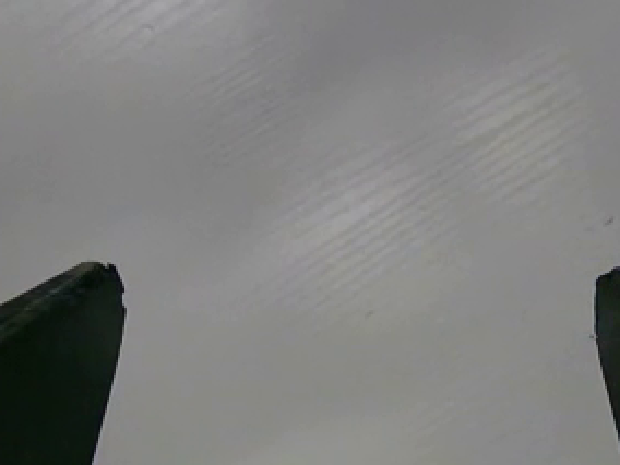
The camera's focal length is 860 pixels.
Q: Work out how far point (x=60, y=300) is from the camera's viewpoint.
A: Around 129 mm
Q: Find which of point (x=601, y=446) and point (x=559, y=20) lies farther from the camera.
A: Point (x=601, y=446)
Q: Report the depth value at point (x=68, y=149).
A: Around 255 mm
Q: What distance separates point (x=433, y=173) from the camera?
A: Around 248 mm
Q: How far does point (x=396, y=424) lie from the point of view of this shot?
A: Around 286 mm
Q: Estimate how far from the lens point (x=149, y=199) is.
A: Around 260 mm
